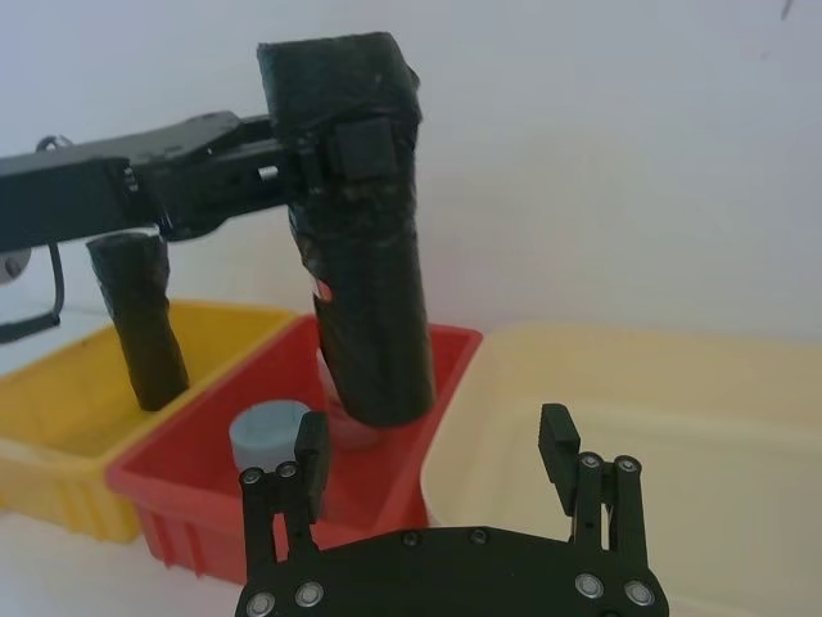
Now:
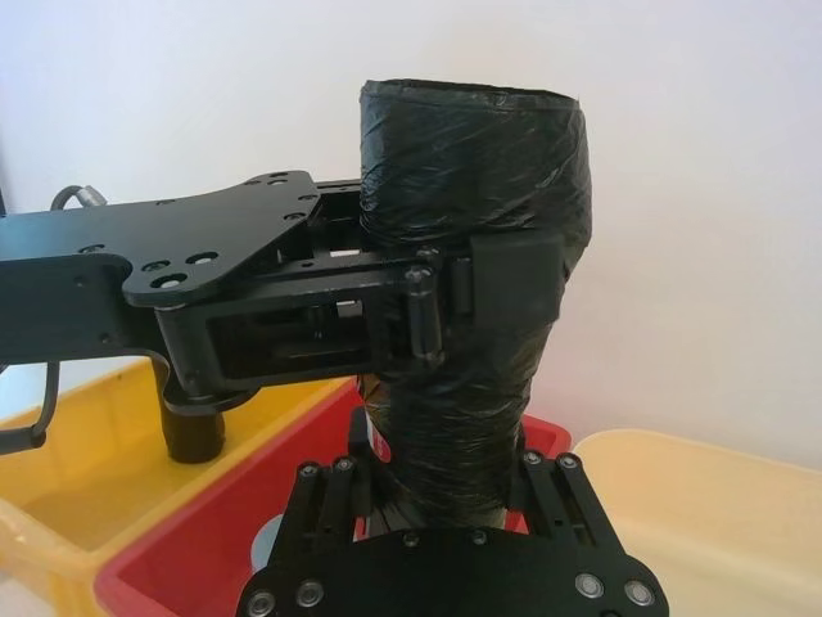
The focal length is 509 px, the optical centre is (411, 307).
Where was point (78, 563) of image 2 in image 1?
[83, 468]
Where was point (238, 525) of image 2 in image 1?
[213, 437]
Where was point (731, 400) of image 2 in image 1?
[609, 293]
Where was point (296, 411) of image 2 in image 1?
[250, 347]
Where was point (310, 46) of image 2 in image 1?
[220, 27]
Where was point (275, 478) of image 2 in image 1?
[240, 400]
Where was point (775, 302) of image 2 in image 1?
[630, 208]
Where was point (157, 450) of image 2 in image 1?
[127, 406]
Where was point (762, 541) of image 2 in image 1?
[636, 394]
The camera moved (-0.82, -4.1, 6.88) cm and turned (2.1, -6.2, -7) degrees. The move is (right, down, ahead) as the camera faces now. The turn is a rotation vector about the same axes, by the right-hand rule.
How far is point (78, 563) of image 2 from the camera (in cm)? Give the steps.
In image 1: (83, 468)
Lens distortion: small
Without the rotation = (83, 468) rotated by (-2.1, 6.2, 7) degrees = (136, 442)
Shift in y = 442 − 563 = -121 px
Pixels from centre = 442 − 307 = 135 px
Depth = (focal length × move down − pixels from centre × move ahead) / shift = (509 × (-4.1) − 135 × 6.88) / (-121) = (-2086.9 − 928.8) / (-121) = -3015.7 / (-121) = 24.9 cm
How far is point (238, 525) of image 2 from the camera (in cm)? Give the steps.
In image 1: (213, 437)
Lens distortion: small
Without the rotation = (213, 437) rotated by (-2.1, 6.2, 7) degrees = (258, 431)
Shift in y = 431 − 525 = -94 px
Pixels from centre = 431 − 307 = 124 px
Depth = (focal length × move down − pixels from centre × move ahead) / shift = (509 × (-4.1) − 124 × 6.88) / (-94) = (-2086.9 − 853.12) / (-94) = -2940.02 / (-94) = 31.3 cm
